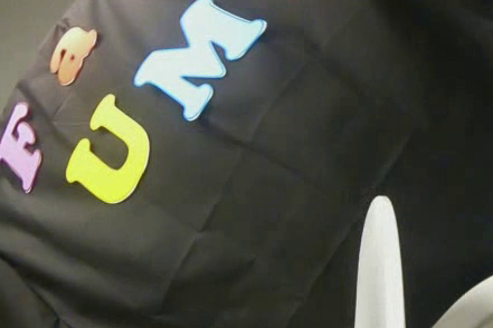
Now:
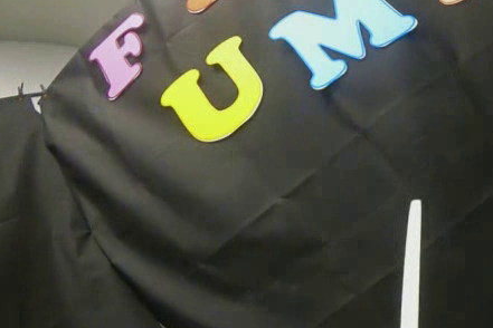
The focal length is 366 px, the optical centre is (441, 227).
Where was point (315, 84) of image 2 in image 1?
[189, 115]
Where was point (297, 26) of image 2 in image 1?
[157, 65]
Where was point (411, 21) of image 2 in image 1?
[261, 24]
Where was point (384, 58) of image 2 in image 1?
[244, 68]
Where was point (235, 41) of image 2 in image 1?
[109, 100]
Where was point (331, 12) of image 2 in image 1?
[184, 42]
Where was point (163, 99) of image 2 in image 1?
[68, 176]
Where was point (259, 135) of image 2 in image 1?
[159, 181]
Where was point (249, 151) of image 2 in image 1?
[156, 198]
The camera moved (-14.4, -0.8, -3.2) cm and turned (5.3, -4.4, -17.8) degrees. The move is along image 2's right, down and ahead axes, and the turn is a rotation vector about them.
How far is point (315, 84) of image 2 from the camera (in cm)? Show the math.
Same point in image 1: (189, 115)
Lens distortion: too large to triangulate
Estimated depth ≈ 88.6 cm
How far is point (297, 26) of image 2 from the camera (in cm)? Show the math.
Same point in image 1: (157, 65)
Lens distortion: too large to triangulate
Estimated depth ≈ 84.0 cm
